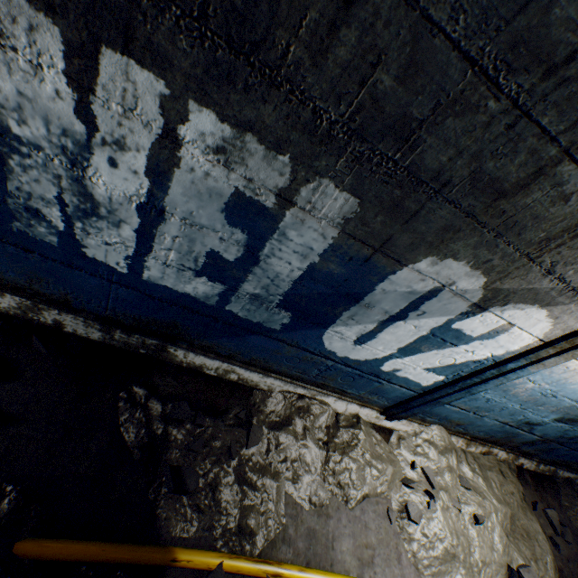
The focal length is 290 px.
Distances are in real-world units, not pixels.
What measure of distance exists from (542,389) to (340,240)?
221 cm

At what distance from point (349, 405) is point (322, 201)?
207 centimetres

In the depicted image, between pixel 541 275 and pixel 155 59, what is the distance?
1.84 m

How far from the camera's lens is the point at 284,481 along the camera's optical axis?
209 cm

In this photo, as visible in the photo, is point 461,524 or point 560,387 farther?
point 461,524

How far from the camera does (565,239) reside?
125cm

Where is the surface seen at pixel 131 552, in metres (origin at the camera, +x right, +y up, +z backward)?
(-0.80, -1.34, -1.47)

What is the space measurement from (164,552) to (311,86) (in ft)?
7.38

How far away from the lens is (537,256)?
133cm

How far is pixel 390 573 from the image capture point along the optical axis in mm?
2098

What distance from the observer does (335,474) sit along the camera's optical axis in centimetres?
224

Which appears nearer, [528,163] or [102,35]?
[102,35]

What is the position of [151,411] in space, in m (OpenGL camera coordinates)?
(-0.88, -0.78, -1.85)

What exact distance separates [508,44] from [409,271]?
0.88m

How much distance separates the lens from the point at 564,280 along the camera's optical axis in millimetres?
1422

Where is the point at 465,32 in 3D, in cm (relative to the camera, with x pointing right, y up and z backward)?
(47, 69, -78)

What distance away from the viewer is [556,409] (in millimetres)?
2496

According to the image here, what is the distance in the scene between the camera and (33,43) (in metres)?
0.88

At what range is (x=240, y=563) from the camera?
1.66m

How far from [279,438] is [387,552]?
1169mm

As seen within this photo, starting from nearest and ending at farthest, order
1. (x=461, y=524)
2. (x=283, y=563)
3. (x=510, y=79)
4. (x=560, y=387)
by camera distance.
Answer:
(x=510, y=79), (x=283, y=563), (x=560, y=387), (x=461, y=524)

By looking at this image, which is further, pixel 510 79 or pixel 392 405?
pixel 392 405

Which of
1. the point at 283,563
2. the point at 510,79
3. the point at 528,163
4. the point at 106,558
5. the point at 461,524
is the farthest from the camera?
the point at 461,524
